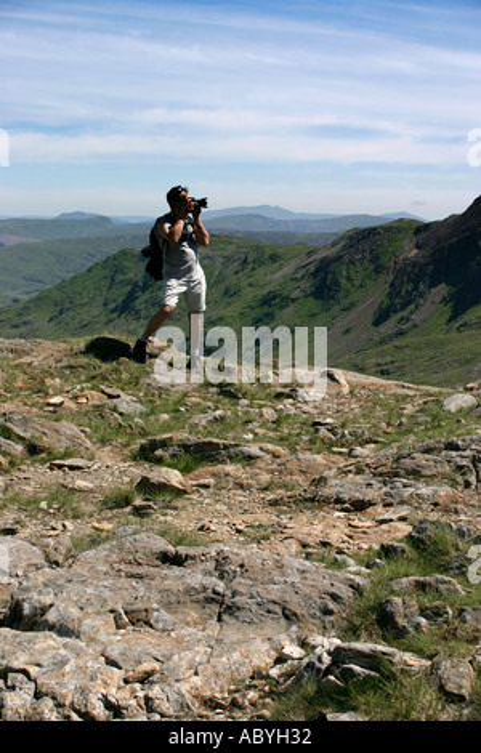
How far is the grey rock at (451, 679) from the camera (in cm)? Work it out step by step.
Edge pixels: (456, 657), (456, 700)
Physical size ≈ 27.3 cm
Size in pixels = 700 - 657 = 43 px
Focal length ≈ 640 px
Distance from the camera = focal length × physical size / size in pixels = 640 × 27.3 / 43 = 406.3 cm
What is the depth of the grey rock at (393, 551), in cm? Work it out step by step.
Edge pixels: (379, 550), (407, 550)
Physical size ≈ 28.4 cm
Size in pixels = 407 - 379 = 28 px
Distance from the camera = focal length × physical size / size in pixels = 640 × 28.4 / 28 = 649.1 cm
